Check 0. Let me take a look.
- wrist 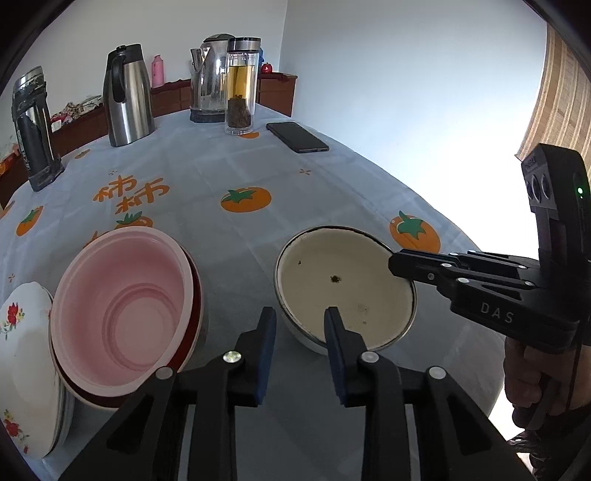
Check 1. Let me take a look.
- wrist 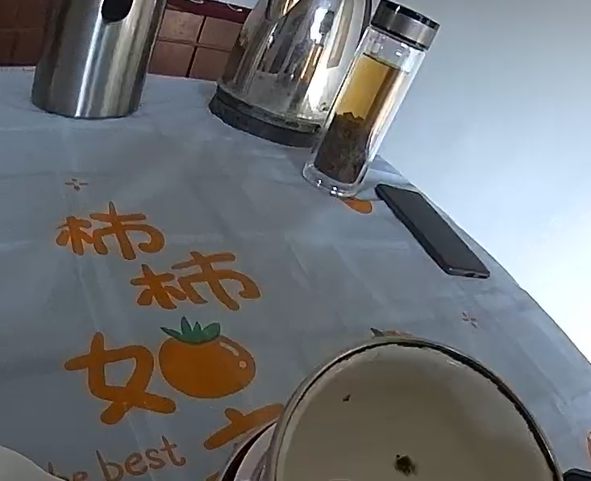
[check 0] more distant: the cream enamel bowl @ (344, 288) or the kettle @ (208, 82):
the kettle
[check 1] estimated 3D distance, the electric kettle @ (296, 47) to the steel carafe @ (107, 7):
243 mm
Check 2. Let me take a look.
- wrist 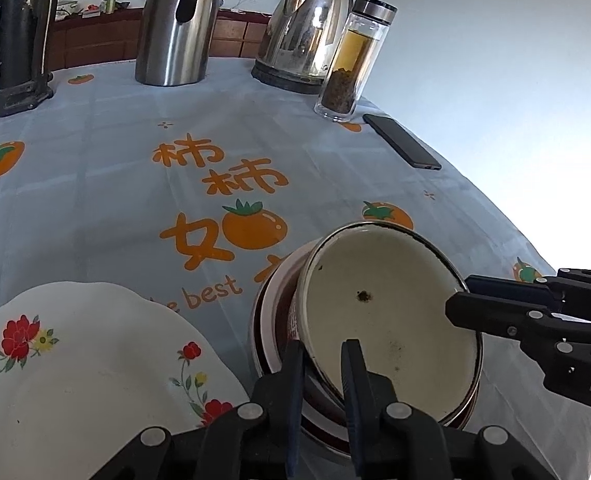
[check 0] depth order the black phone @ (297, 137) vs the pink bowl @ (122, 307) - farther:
the black phone
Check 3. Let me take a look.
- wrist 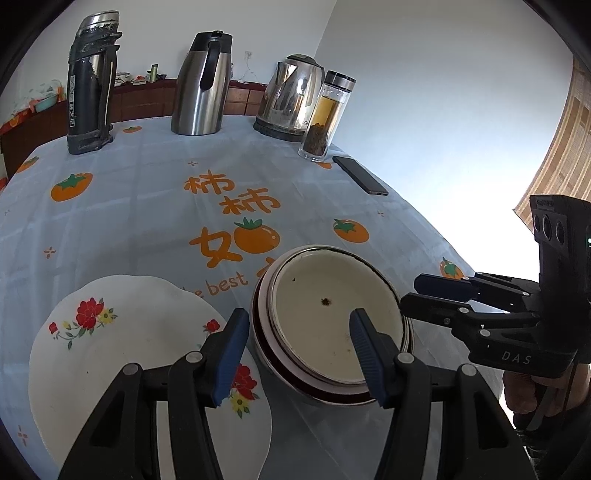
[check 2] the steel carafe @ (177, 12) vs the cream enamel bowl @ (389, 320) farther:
the steel carafe
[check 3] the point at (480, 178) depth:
1025 mm
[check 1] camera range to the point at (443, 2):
1967 mm
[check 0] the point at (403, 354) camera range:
166 mm
